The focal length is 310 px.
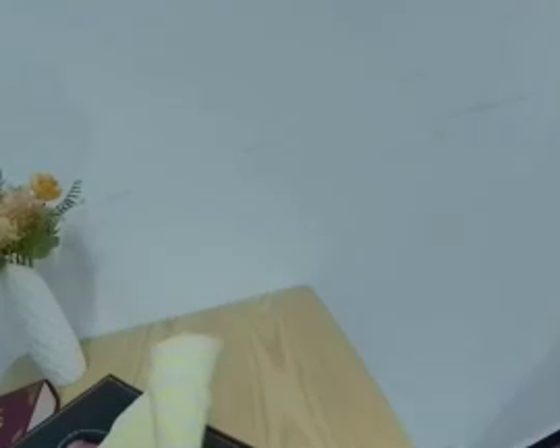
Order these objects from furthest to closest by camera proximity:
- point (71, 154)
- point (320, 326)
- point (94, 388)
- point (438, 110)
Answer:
point (438, 110)
point (71, 154)
point (320, 326)
point (94, 388)

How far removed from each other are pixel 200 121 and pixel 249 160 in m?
0.099

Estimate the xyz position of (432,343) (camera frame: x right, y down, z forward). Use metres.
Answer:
(0.314, 0.217, 0.604)

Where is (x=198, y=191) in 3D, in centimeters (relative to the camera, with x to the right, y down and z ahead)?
(-12.8, -5.5, 50.4)

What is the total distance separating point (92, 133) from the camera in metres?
0.464

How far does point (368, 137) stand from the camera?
1.764ft

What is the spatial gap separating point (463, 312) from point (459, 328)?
3.5 centimetres

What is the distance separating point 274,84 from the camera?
1.661 feet

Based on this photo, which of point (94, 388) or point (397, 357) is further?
point (397, 357)

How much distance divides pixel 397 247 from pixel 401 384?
28.3 cm

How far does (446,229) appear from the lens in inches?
22.73

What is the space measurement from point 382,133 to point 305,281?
0.272 m

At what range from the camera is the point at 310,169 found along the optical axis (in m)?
0.529

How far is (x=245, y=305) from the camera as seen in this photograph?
0.506 m

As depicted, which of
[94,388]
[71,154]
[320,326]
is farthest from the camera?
[71,154]

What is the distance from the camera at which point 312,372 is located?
32.1cm

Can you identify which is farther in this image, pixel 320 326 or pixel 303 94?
pixel 303 94

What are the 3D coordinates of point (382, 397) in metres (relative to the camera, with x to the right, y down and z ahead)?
(0.103, 0.151, 0.269)

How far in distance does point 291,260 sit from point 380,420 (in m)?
0.323

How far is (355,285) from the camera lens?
56.3 centimetres

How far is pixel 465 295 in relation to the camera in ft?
1.974

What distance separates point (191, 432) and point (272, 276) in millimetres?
458

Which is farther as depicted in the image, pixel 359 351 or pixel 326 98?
pixel 359 351
